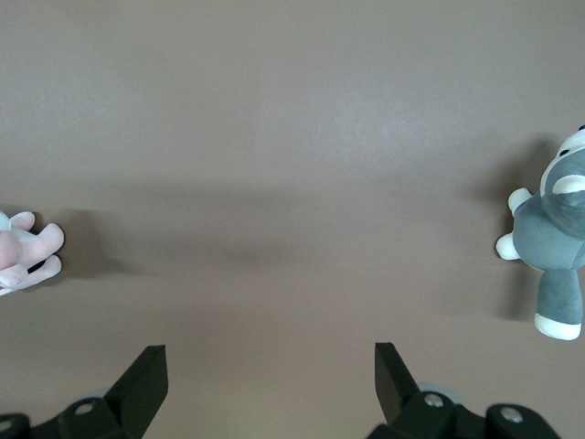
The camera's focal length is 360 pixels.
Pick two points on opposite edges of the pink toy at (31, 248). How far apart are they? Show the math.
Actual span ≈ 12.0 cm
Edge pixels: (31, 212), (31, 285)
Span in pixels = 285 - 212 = 73 px
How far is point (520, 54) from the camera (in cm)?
50.3
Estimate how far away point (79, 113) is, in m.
0.56
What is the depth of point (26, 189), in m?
0.58
